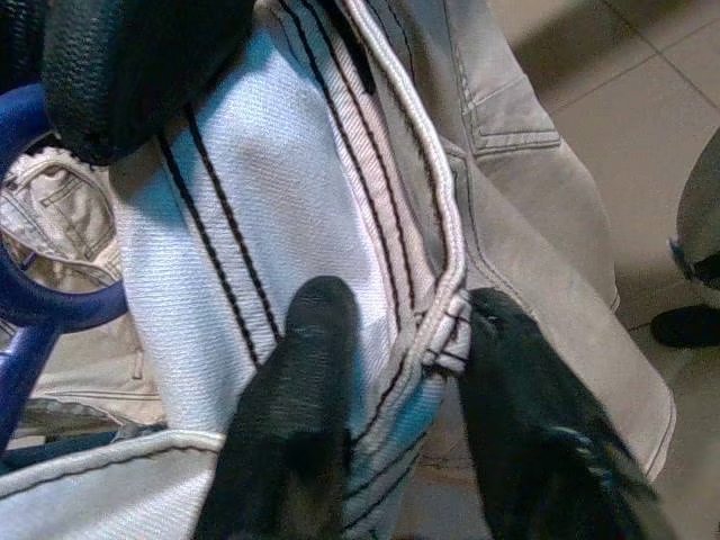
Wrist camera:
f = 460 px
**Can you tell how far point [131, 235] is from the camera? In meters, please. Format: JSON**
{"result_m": 0.092}

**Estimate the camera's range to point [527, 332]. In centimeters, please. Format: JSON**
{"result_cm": 7.5}

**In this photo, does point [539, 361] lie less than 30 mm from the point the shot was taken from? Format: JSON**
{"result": false}

